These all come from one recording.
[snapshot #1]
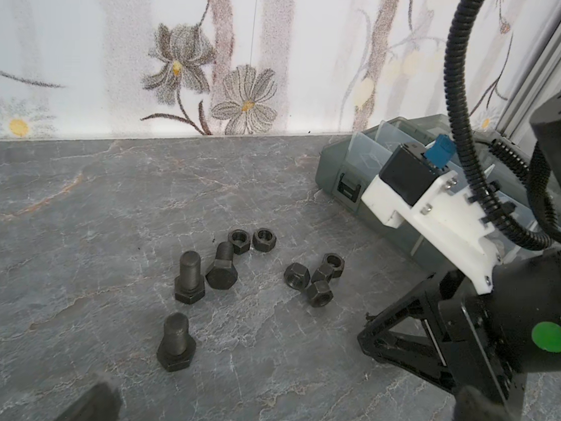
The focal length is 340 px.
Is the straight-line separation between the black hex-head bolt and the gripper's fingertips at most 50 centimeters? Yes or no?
Yes
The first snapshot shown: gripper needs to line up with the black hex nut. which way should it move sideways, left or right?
left
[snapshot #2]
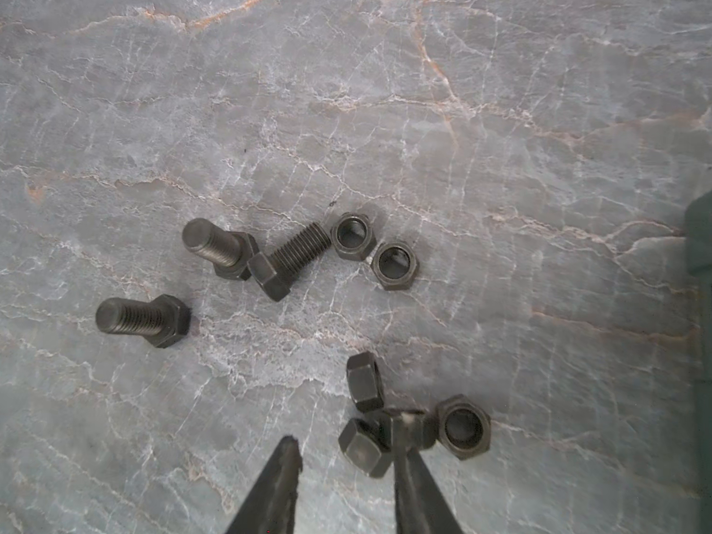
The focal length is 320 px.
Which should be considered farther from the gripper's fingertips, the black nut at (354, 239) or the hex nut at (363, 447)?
black nut
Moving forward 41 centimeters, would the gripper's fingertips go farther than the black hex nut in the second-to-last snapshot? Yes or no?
Yes
